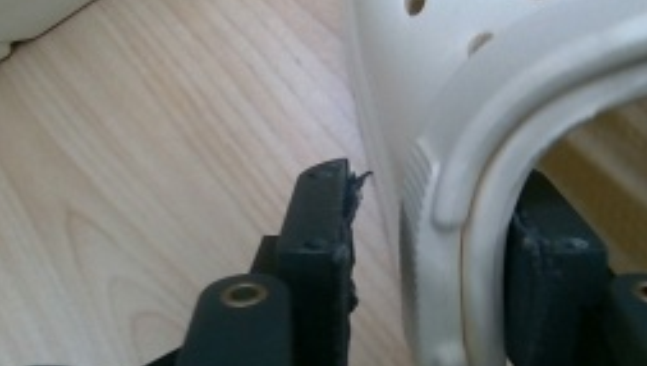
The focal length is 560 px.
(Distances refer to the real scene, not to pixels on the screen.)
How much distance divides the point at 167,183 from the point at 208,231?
2.4 cm

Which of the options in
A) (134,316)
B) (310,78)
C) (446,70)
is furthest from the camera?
(310,78)

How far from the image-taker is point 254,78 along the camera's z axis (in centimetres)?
20.4

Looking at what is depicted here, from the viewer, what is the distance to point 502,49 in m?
0.08

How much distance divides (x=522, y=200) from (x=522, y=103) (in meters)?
0.02

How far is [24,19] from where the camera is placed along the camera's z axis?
221 millimetres

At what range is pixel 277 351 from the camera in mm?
63

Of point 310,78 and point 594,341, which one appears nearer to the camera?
point 594,341

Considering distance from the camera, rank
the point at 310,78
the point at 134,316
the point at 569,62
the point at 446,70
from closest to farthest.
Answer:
the point at 569,62 → the point at 446,70 → the point at 134,316 → the point at 310,78

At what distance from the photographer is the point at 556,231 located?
75mm

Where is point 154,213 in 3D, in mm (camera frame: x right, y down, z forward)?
(-56, 10, 192)

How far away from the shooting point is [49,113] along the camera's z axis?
216 millimetres

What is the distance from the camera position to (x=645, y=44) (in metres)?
0.07

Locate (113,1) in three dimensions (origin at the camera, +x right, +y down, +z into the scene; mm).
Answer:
(-84, -74, 231)

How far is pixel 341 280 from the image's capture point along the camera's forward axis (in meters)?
0.08

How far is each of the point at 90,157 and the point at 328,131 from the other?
86mm

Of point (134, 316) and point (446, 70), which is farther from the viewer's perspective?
point (134, 316)

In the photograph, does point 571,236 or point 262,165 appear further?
point 262,165

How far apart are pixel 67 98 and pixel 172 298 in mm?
92

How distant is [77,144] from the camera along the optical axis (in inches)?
8.21

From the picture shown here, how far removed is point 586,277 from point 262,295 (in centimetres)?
4.3

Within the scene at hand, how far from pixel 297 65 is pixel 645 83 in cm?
14.5

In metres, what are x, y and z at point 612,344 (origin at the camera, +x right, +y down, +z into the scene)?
(0.036, 0.020, 0.067)
